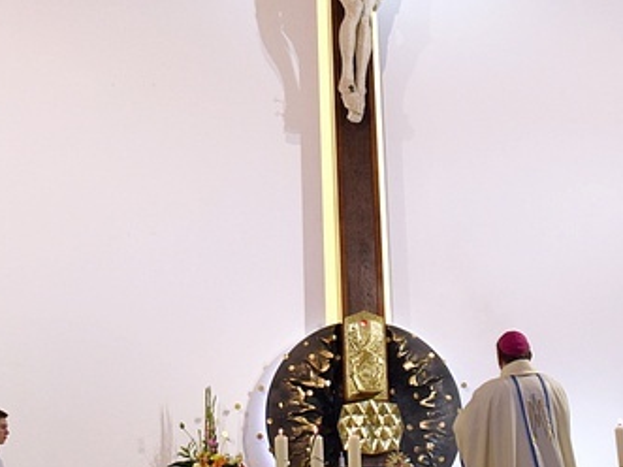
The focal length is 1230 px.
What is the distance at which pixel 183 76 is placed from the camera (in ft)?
27.9

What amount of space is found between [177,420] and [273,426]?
631mm

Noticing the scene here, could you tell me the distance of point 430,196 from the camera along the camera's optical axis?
8469 mm

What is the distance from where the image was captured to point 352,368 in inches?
305

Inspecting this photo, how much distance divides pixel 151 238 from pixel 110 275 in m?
0.37

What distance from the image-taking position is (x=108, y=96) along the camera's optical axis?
836 centimetres

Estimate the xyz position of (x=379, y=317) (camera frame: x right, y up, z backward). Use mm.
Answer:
(434, -534, -7836)

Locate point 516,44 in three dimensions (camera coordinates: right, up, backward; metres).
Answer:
(1.49, 1.37, -8.80)

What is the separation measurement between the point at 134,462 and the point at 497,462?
142 inches

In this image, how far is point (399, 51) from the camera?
876 cm

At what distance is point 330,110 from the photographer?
27.9 feet

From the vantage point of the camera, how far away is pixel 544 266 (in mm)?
8430

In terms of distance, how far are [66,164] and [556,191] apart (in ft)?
11.0

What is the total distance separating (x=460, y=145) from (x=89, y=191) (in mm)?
2568

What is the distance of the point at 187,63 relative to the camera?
8527 mm

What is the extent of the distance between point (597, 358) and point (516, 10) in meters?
2.58

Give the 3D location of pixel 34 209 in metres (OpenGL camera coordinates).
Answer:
(-1.80, 0.15, -8.06)

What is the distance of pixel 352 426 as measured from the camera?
7.75 m
